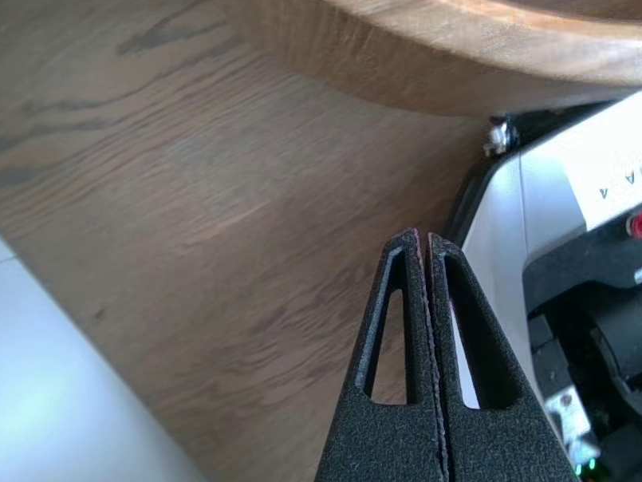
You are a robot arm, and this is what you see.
The depth of the point at (x=57, y=303) is 69 centimeters.
distance from the wooden floor at (x=188, y=212) to the point at (x=17, y=73) is roughly 24 centimeters
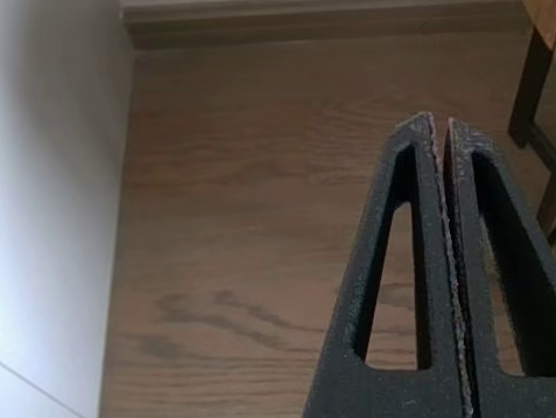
The depth of the floor at (x=283, y=228) is 89 centimeters.
distance from the point at (x=184, y=350) to the floor at (x=283, y=228) is roughly 17 centimeters
